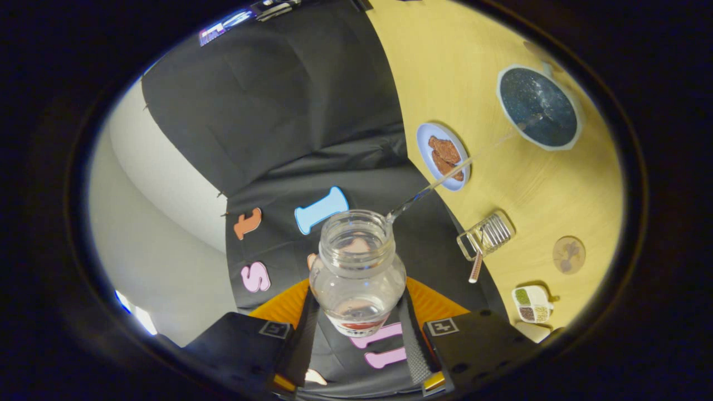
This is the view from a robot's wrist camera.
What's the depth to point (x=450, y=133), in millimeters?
319 mm, roughly.
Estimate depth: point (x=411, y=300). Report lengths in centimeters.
Close to 10.0 cm.
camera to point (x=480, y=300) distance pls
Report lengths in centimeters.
47.6 cm or so.
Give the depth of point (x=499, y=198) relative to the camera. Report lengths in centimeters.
Point (x=499, y=198) sits about 28.1 cm away.
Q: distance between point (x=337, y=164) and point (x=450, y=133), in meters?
Somewhere around 0.729 m.
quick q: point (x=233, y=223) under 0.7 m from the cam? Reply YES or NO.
NO
